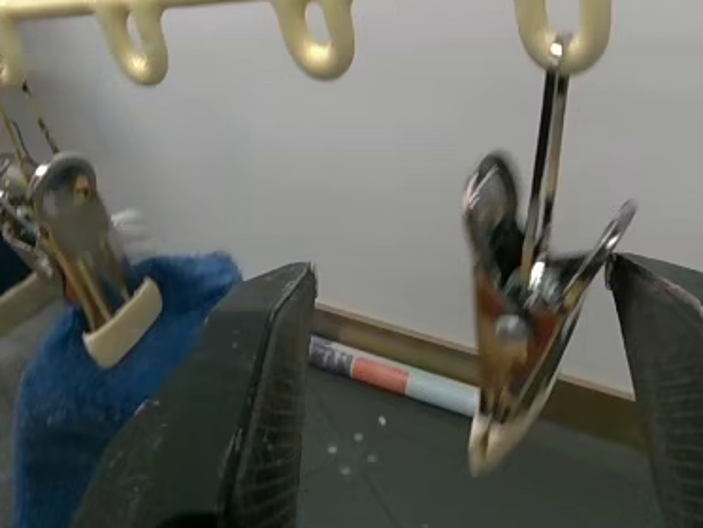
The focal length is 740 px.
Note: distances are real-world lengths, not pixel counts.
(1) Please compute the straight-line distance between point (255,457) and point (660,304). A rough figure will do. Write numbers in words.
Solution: fifty-one millimetres
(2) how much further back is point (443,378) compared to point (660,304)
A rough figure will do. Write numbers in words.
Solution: one thousand sixty-three millimetres
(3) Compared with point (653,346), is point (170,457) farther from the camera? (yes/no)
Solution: no
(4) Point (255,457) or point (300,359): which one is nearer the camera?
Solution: point (255,457)
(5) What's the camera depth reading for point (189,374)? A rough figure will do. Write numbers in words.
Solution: seventy-six millimetres
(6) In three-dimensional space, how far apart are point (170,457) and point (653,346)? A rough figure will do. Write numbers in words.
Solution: fifty-nine millimetres
